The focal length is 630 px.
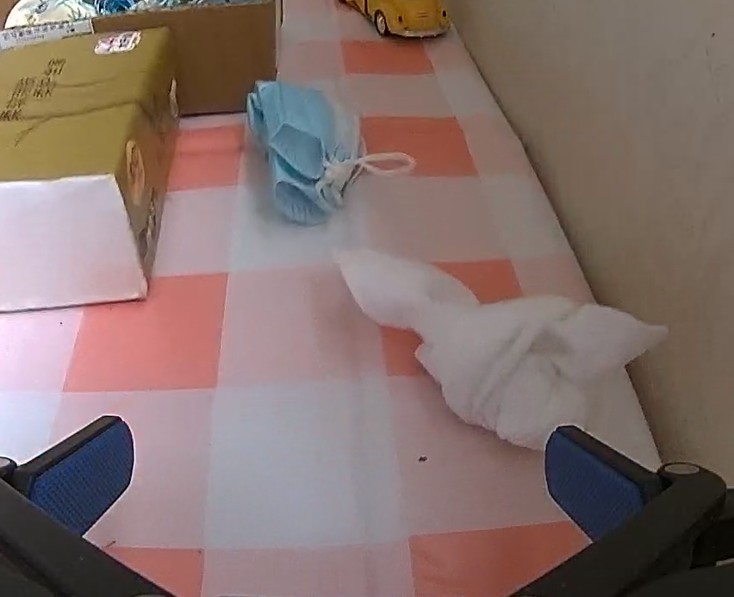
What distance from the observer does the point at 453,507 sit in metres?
0.17

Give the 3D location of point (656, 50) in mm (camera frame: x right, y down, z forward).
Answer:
(99, -83, 190)

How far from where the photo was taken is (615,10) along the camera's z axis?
21.3cm

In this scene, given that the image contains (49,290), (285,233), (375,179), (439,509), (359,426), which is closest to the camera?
(439,509)

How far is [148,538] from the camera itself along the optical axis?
0.17 m

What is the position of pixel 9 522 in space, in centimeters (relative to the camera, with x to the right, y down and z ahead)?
(-4.4, 2.8, 6.8)

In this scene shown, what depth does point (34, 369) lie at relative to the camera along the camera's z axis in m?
0.21

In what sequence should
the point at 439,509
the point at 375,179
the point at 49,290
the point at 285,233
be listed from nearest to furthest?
the point at 439,509, the point at 49,290, the point at 285,233, the point at 375,179

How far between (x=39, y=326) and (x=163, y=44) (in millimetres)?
139

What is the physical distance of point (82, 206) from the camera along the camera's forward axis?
0.20 meters

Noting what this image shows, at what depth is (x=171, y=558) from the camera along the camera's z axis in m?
0.16

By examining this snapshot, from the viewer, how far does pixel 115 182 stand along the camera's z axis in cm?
19.5

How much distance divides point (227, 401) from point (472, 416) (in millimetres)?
77

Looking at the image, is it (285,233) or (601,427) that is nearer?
(601,427)

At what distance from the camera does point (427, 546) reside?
166 millimetres

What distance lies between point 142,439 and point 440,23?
0.34 metres

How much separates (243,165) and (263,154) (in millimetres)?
13

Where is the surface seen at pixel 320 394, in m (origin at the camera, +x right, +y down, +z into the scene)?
(-0.015, 0.030, 0.203)

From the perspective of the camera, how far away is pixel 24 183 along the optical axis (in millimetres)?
188

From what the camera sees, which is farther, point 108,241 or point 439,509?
point 108,241

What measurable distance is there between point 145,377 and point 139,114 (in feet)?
0.32

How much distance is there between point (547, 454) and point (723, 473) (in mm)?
79

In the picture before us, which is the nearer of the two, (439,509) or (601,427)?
(439,509)
